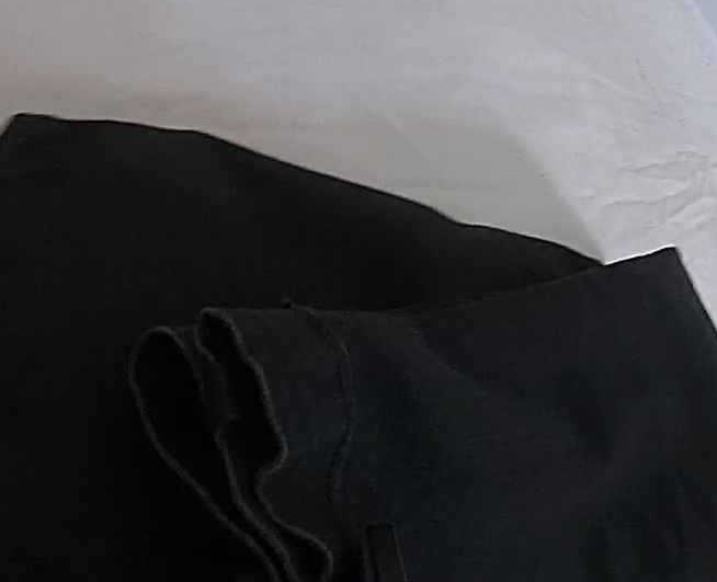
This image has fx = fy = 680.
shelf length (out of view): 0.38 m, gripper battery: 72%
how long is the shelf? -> the shelf is 0.38 m long.
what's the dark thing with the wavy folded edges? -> a piece of dark fabric, maybe clothing
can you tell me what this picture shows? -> a dark, folded piece of fabric that looks like a garment is lying on a wrinkled white surface.
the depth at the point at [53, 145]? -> The camera is 0.174 m from the point at [53, 145].
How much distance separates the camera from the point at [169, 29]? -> Roughly 0.216 m from the viewpoint.
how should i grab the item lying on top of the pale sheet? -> pinch a loose edge or fold gently and lift slowly so it doesn't bunch up or drag the sheet along.
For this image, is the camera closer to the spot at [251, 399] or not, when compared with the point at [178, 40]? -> yes
